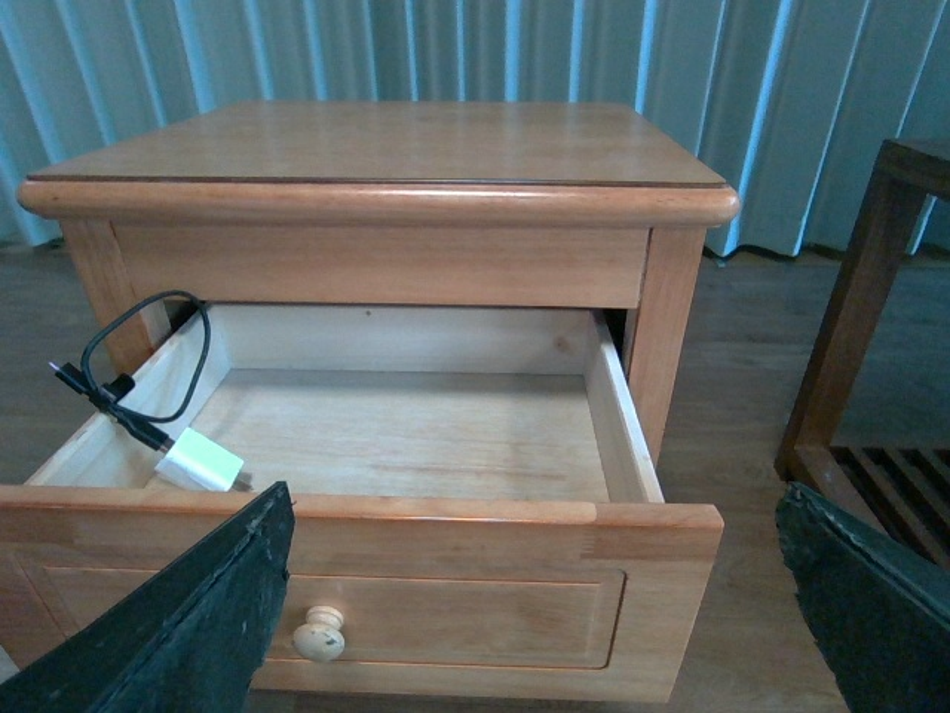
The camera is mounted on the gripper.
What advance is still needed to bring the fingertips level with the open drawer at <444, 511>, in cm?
12 cm more.
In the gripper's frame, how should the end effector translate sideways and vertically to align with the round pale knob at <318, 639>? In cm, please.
Go 8 cm to the left and 18 cm down.
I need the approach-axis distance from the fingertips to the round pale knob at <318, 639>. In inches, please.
It's 4 in.
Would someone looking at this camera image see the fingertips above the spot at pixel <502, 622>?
Yes.
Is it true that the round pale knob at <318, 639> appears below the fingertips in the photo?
Yes.
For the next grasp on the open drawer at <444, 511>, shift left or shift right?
Left!
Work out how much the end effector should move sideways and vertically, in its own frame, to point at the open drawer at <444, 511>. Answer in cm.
To line the gripper up with the open drawer at <444, 511> in its own frame, it should move 2 cm to the left and 12 cm down.
